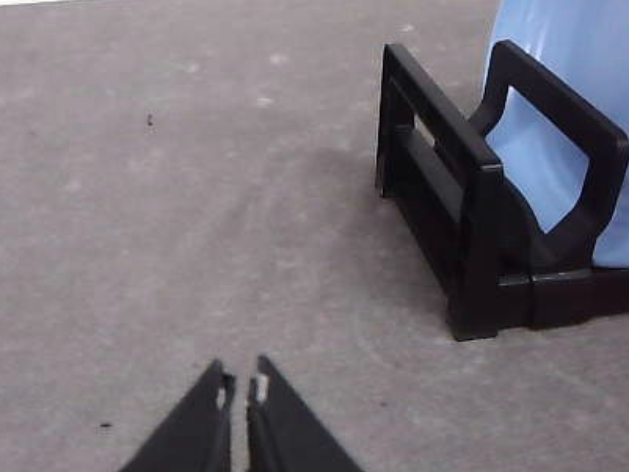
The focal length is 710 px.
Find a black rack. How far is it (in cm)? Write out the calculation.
Position in the image: (507, 273)
Edge pixels: (526, 54), (563, 324)
Size in pixels = sqrt((563 - 526)**2 + (324 - 54)**2) = 273 px
Real size ~ 11.7 cm
Depth = focal length * real size / size in pixels = 710 * 11.7 / 273 = 30.4 cm
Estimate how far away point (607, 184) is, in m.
0.258
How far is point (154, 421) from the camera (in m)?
0.257
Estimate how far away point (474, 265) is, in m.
0.264
